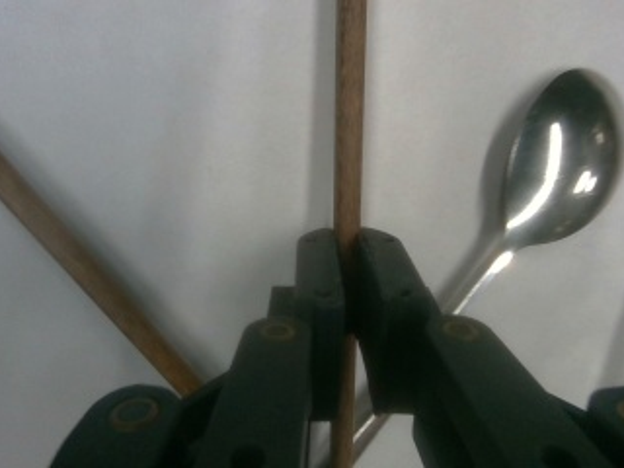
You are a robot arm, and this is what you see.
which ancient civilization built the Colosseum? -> The ancient Romans built the Colosseum.
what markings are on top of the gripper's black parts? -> small brownish rings
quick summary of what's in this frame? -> A dark gripper has its fingers around a thin brown wooden stick, with another similar stick to the left and a shiny metal spoon to the right on a pale surface.
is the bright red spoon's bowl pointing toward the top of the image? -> The spoon isn't red, it's silver, though its bowl does point toward the top right.
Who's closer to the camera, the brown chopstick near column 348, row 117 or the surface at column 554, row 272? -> The brown chopstick near column 348, row 117, by the look of it.
